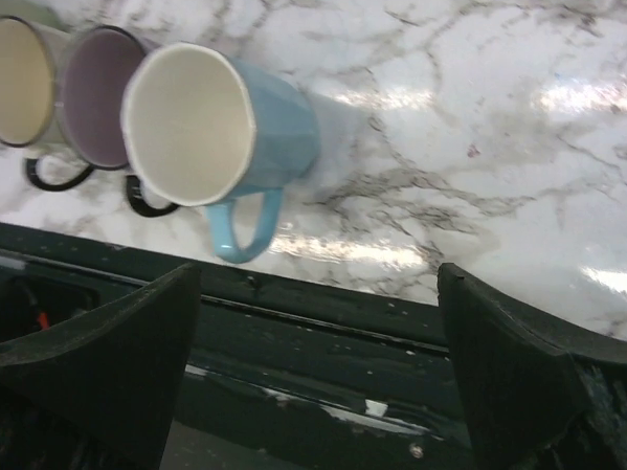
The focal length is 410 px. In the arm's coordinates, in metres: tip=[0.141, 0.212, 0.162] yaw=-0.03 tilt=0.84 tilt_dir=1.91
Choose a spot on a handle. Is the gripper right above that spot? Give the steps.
Handle: pixel (221, 213)
Where the gripper would land: (405, 227)
Gap right in the image ≈ -0.079 m
Gap up in the image ≈ 0.017 m
Image right, in the arm's axes = (cos(yaw), sin(yaw)) = (cos(-0.03), sin(-0.03)) = (1.000, -0.030)
Image up, in the arm's axes = (-sin(yaw), cos(yaw)) = (0.030, 1.000)
Move = gap right · image right + gap up · image up = -0.079 · (1.000, -0.030) + 0.017 · (0.030, 1.000) = (-0.078, 0.019) m
New position = tip + move = (0.141, 0.212) + (-0.078, 0.019) = (0.063, 0.231) m
Distance to move = √((-0.078)² + 0.019²) = 0.080 m
Lined up (within 0.02 m)? 0.080 ≥ 0.02, so no
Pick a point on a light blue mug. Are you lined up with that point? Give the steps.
Light blue mug: pixel (219, 132)
Where the gripper would land: (405, 227)
Gap right in the image ≈ -0.093 m
Gap up in the image ≈ 0.062 m
Image right, in the arm's axes = (cos(yaw), sin(yaw)) = (cos(-0.03), sin(-0.03)) = (1.000, -0.030)
Image up, in the arm's axes = (-sin(yaw), cos(yaw)) = (0.030, 1.000)
Move = gap right · image right + gap up · image up = -0.093 · (1.000, -0.030) + 0.062 · (0.030, 1.000) = (-0.091, 0.065) m
New position = tip + move = (0.141, 0.212) + (-0.091, 0.065) = (0.050, 0.277) m
Distance to move = √((-0.091)² + 0.065²) = 0.112 m
Lined up (within 0.02 m)? 0.112 ≥ 0.02, so no
